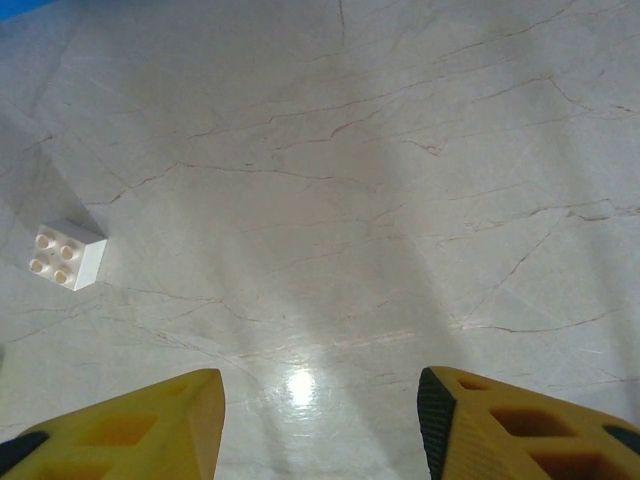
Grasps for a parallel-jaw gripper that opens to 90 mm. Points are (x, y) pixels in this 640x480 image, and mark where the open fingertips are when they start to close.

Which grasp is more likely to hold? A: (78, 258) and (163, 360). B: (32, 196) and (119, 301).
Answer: B

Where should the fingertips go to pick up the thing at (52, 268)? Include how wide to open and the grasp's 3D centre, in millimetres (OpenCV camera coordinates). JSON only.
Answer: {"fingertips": [[54, 203], [94, 298]], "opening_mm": 63, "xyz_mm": [-150, 7, 243]}

